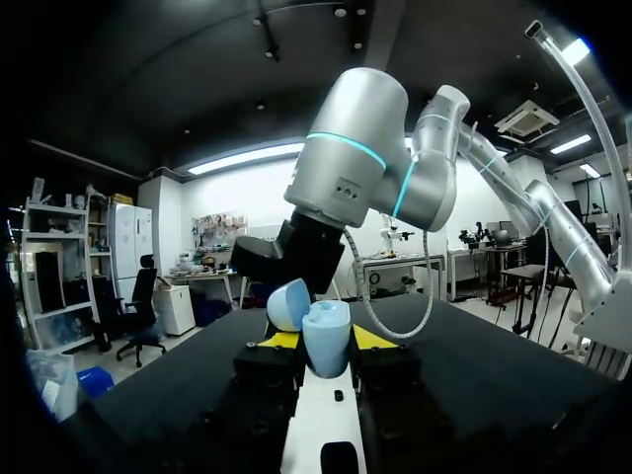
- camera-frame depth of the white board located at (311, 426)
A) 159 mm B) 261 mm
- A)
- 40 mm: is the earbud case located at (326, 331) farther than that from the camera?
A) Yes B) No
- A)
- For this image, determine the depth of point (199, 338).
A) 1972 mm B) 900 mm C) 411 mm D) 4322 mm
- C)
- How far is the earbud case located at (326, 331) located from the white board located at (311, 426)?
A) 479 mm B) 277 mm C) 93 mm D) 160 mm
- D)
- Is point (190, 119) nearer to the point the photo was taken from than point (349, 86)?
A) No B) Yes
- A)
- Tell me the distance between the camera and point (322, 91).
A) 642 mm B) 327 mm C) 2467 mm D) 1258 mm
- C)
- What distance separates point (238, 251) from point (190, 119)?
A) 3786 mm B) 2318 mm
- A)
